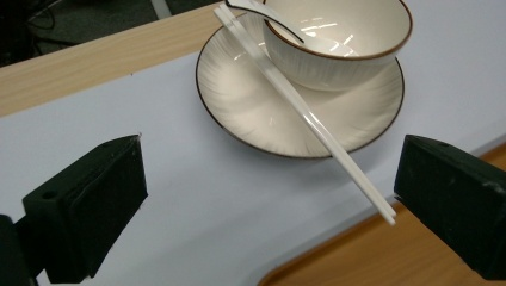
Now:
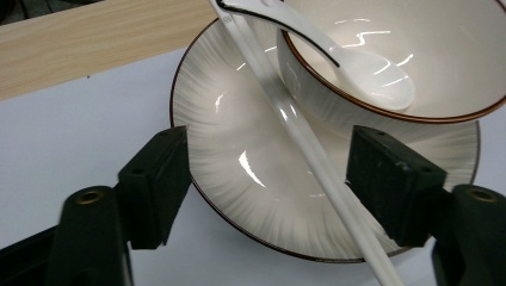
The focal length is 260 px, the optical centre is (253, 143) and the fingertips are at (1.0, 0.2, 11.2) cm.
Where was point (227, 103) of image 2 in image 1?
[233, 81]
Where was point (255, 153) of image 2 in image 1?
[257, 109]
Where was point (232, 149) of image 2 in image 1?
[240, 108]
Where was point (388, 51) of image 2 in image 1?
[337, 37]
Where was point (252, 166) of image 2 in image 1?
[255, 117]
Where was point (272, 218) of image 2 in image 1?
[272, 144]
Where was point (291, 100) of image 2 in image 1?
[276, 68]
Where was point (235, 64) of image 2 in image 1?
[234, 56]
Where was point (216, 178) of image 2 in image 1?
[232, 123]
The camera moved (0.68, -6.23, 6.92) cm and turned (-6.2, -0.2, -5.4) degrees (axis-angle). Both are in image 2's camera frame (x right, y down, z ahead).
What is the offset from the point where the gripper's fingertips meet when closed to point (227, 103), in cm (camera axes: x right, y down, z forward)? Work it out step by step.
In image 1: (233, 81)
Lens distortion: small
Without the rotation = (233, 81) rotated by (6.2, 0.2, 5.4) degrees = (241, 49)
Disparity in y = 49 − 103 = -54 px
Pixels from centre = 49 − 143 = -94 px
Depth = (focal length × move down − pixels from centre × move ahead) ÷ disparity = (260 × (-6.23) − (-94) × 6.92) ÷ (-54) = (-1619.8 − (-650.48)) ÷ (-54) = -969.32 ÷ (-54) = 18.0 cm
Right of the camera = (x − centre x) × depth ÷ focal length = (227 − 253) × 18.0 ÷ 260 = -1.8 cm
Down from the camera = (y − centre y) × depth ÷ focal length = (103 − 143) × 18.0 ÷ 260 = -2.8 cm
Offset = (right, down, depth) − fingertips = (-1.8, -2.8, 18.0) − (1.0, 0.2, 11.2) = (-2.8, -3.0, 6.8) cm
Is that point where the fingertips would close? no
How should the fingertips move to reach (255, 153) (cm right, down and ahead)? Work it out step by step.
In image 1: (257, 109)
Lens distortion: small
Without the rotation = (257, 109) rotated by (6.2, 0.2, 5.4) degrees = (263, 80)
Disparity in y = 80 − 153 = -73 px
Pixels from centre = 80 − 143 = -63 px
Depth = (focal length × move down − pixels from centre × move ahead) ÷ disparity = (260 × (-6.23) − (-63) × 6.92) ÷ (-73) = (-1619.8 − (-435.96)) ÷ (-73) = -1183.84 ÷ (-73) = 16.2 cm
Right of the camera = (x − centre x) × depth ÷ focal length = (255 − 253) × 16.2 ÷ 260 = 0.1 cm
Down from the camera = (y − centre y) × depth ÷ focal length = (153 − 143) × 16.2 ÷ 260 = 0.6 cm
Offset = (right, down, depth) − fingertips = (0.1, 0.6, 16.2) − (1.0, 0.2, 11.2) = (-0.9, 0.4, 5.0) cm
Is that point where the fingertips would close? no
